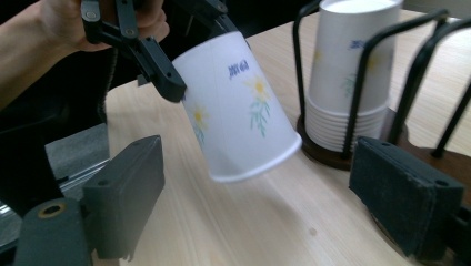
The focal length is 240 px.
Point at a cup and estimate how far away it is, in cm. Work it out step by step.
Position in the image: (248, 136)
Edge pixels: (199, 44), (262, 170)
Span in the image = √((262 − 199)² + (170 − 44)²) = 141 px
Actual span ≈ 8.2 cm
Depth = focal length × actual span ÷ span in the image = 240 × 8.2 ÷ 141 = 14.0 cm
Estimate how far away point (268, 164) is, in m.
0.146
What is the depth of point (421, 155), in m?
0.208
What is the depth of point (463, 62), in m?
0.315
